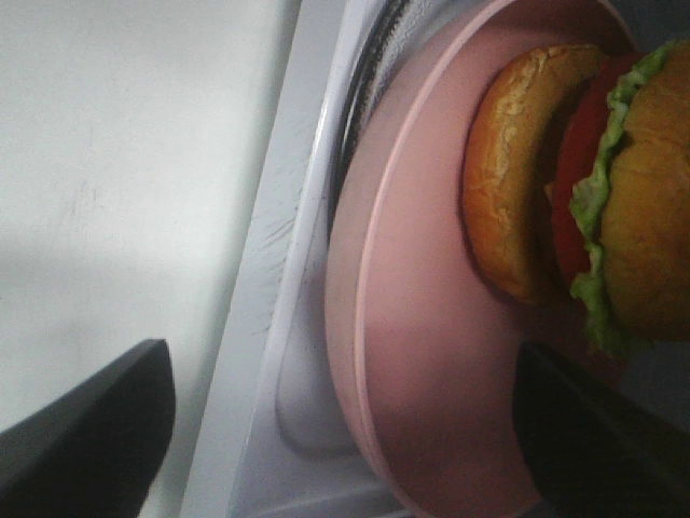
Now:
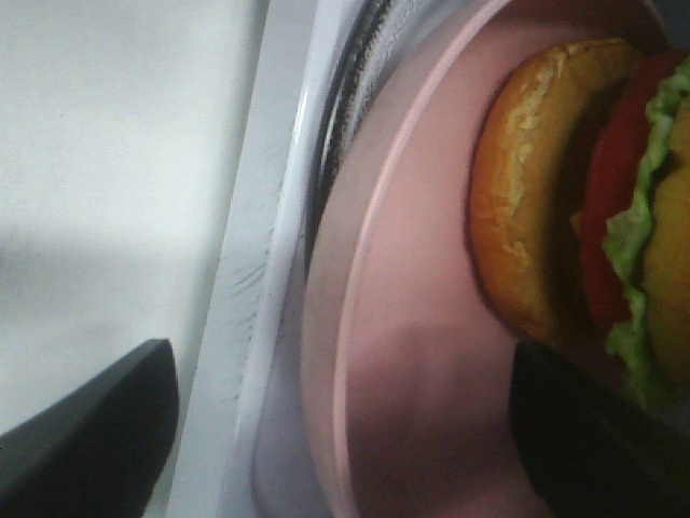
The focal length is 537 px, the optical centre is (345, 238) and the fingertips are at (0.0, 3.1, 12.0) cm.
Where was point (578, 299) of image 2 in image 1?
[550, 260]
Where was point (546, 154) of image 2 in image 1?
[527, 136]
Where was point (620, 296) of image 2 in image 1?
[582, 249]
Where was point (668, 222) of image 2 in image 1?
[622, 188]
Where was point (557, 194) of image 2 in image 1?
[536, 170]
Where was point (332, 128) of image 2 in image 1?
[354, 108]
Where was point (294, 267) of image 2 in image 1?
[319, 223]
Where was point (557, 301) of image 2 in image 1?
[533, 262]
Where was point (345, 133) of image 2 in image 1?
[364, 112]
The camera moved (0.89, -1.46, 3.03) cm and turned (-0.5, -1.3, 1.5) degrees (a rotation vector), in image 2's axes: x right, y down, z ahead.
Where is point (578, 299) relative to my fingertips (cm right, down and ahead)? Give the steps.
In image 1: (550, 260)
Lens distortion: small
With the camera's turn undone = (550, 260) rotated by (0.5, 1.3, -1.5) degrees = (564, 250)
Shift in y = 250 − 299 = -49 px
Pixels from centre = 250 − 238 = 12 px
Depth = (focal length × move down − pixels from centre × move ahead) ÷ shift = (537 × (-1.46) − 12 × 3.03) ÷ (-49) = (-784.02 − 36.36) ÷ (-49) = -820.38 ÷ (-49) = 16.7 cm
Right of the camera = (x − centre x) × depth ÷ focal length = (578 − 345) × 16.7 ÷ 537 = 7.2 cm
Down from the camera = (y − centre y) × depth ÷ focal length = (299 − 238) × 16.7 ÷ 537 = 1.9 cm
From the fingertips = (right, down, depth) − fingertips = (7.2, 1.9, 16.7) − (0.0, 3.1, 12.0) = (7.2, -1.2, 4.7) cm
Between the fingers? no
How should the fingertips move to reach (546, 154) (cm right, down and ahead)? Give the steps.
In image 1: (527, 136)
Lens distortion: small
With the camera's turn undone = (527, 136) rotated by (0.5, 1.3, -1.5) degrees = (538, 125)
Shift in y = 125 − 154 = -29 px
Pixels from centre = 125 − 238 = -113 px
Depth = (focal length × move down − pixels from centre × move ahead) ÷ shift = (537 × (-1.46) − (-113) × 3.03) ÷ (-29) = (-784.02 − (-342.39)) ÷ (-29) = -441.63 ÷ (-29) = 15.2 cm
Right of the camera = (x − centre x) × depth ÷ focal length = (546 − 345) × 15.2 ÷ 537 = 5.7 cm
Down from the camera = (y − centre y) × depth ÷ focal length = (154 − 238) × 15.2 ÷ 537 = -2.4 cm
From the fingertips = (right, down, depth) − fingertips = (5.7, -2.4, 15.2) − (0.0, 3.1, 12.0) = (5.7, -5.5, 3.2) cm
Between the fingers? no
